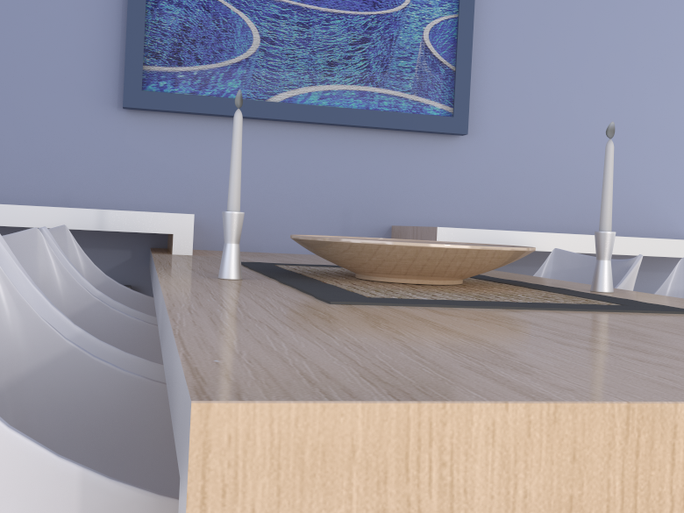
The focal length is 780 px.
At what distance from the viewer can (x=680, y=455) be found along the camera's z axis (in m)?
0.53

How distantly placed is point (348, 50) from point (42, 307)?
6.27ft

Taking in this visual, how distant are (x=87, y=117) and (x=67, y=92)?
0.34 ft

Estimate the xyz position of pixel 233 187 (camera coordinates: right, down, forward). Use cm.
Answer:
(-20, -13, 140)

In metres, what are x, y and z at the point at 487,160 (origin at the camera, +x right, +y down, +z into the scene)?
(0.56, -0.37, 3.01)

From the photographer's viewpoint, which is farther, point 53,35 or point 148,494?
point 53,35

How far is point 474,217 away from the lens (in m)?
3.01

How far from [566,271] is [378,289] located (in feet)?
4.16

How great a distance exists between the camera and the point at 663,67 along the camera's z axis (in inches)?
125

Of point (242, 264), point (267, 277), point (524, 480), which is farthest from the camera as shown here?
point (242, 264)

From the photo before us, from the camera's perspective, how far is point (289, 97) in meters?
2.74

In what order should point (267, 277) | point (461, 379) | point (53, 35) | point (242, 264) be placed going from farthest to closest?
point (53, 35)
point (242, 264)
point (267, 277)
point (461, 379)

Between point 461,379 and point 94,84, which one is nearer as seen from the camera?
point 461,379

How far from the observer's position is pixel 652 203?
10.5 feet

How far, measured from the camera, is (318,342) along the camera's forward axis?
0.70 meters

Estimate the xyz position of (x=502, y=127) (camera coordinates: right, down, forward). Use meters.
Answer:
(0.62, -0.50, 3.02)

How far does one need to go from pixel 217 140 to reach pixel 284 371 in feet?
7.49

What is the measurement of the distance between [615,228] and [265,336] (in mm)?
2711

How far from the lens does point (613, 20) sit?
312 centimetres

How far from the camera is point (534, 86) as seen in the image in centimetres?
304

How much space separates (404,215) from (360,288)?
1640 mm

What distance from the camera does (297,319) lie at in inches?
33.8

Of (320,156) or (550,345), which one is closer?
(550,345)
